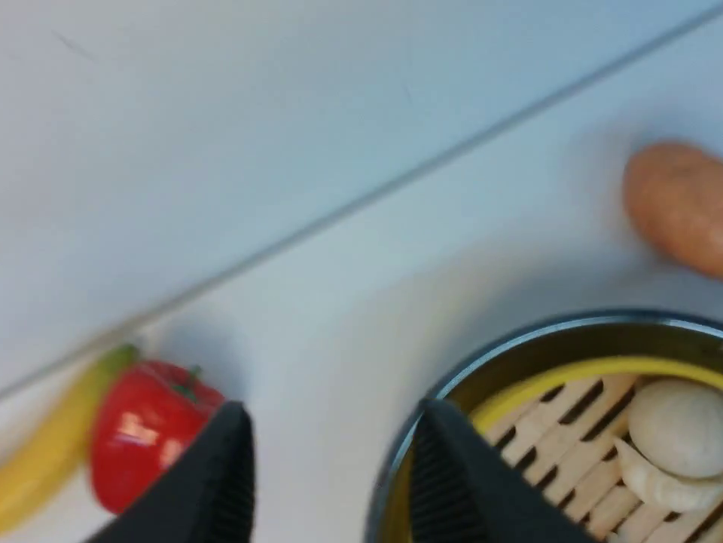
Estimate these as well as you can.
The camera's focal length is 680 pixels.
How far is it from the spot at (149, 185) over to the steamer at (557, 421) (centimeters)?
24.2
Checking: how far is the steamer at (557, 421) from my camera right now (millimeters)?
361
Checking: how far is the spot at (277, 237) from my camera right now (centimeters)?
41.1
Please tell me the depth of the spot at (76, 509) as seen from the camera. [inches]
16.5
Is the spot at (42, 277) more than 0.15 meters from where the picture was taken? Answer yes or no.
yes
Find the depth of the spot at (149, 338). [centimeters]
43.6
